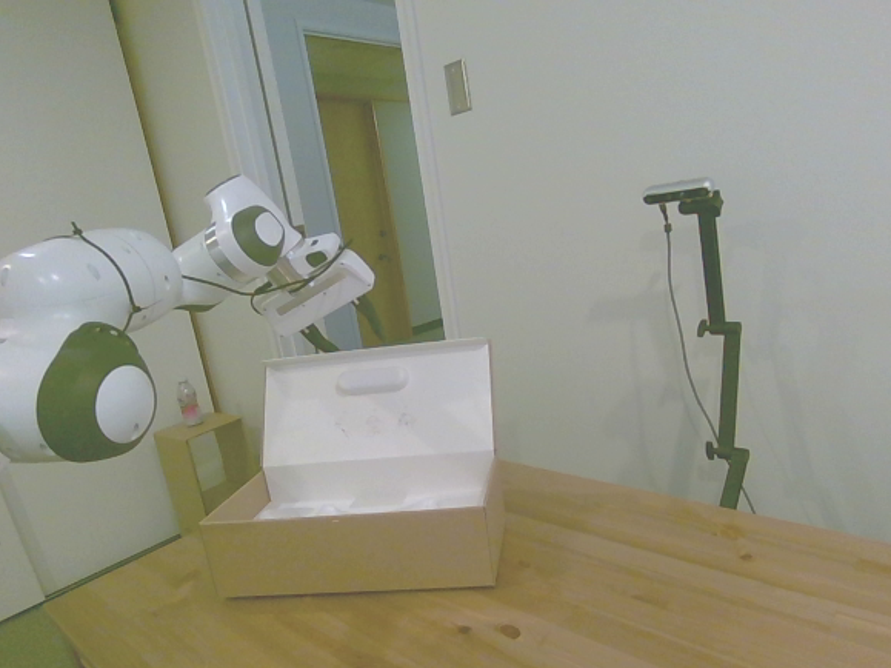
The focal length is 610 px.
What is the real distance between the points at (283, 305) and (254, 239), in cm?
19.0
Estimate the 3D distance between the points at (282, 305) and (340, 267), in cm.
12.9
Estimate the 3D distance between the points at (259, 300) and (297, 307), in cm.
6.9
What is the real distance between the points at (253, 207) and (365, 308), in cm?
23.8
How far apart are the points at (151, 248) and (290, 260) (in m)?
0.299
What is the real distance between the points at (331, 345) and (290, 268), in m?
0.168
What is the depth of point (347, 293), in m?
0.993
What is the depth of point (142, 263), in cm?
62.4
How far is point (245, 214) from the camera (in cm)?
83.9
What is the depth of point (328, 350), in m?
1.063
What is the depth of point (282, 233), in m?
0.888
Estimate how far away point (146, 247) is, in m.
0.642
